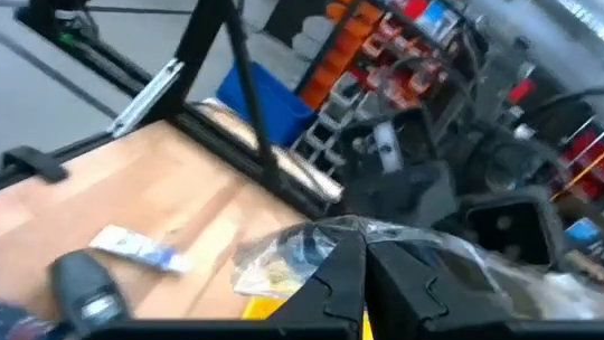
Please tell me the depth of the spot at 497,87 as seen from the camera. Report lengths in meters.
Depth: 0.374 m.

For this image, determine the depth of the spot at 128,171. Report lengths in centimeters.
The spot at 128,171 sits about 50.2 cm away.

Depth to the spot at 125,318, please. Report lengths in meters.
Close to 0.320 m.

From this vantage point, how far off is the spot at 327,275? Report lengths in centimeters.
The camera is 7.3 cm from the spot at 327,275.

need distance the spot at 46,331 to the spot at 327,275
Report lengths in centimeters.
It comes to 33.0 cm.

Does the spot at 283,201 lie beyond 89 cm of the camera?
no

